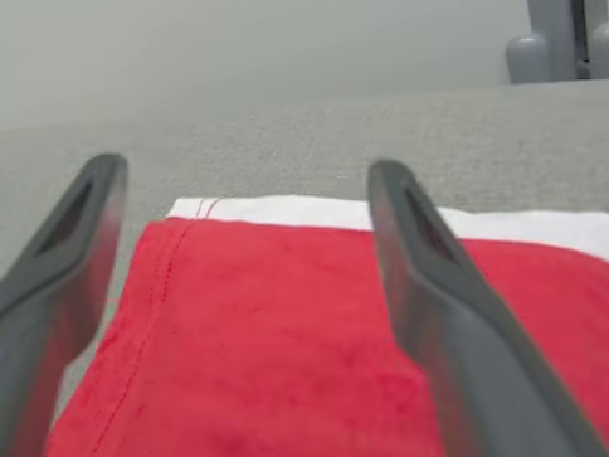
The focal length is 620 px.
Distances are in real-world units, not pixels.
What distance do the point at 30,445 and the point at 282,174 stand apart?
0.257m

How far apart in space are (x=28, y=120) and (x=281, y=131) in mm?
744

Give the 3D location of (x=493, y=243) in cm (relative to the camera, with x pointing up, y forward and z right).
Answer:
(-0.4, 18.4, 5.4)

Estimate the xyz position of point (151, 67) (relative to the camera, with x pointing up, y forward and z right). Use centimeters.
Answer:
(21.0, 77.2, -20.0)

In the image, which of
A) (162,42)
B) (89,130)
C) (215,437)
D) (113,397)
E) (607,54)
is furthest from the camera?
(162,42)

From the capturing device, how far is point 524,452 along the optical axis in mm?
67

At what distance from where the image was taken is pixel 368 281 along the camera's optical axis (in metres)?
0.183

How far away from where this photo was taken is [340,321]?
173mm

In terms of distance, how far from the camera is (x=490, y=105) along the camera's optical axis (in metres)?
0.320

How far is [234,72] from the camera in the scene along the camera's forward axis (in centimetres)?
72.8

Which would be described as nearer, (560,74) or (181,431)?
(181,431)

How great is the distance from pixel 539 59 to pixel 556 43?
22 mm

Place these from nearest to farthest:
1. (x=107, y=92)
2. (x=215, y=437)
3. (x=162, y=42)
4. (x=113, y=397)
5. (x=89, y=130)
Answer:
(x=215, y=437) → (x=113, y=397) → (x=89, y=130) → (x=162, y=42) → (x=107, y=92)

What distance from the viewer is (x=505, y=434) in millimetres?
69

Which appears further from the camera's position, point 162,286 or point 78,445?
point 162,286

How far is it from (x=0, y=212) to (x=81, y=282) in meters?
0.350

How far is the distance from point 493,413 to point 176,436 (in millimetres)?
111

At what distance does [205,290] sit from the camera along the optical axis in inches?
7.48

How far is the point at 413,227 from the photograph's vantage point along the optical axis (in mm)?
92

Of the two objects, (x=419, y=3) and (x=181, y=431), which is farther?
(x=419, y=3)

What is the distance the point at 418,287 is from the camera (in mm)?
85

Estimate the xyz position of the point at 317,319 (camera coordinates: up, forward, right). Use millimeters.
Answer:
(-24, 175, 3)

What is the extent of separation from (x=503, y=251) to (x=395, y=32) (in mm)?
481
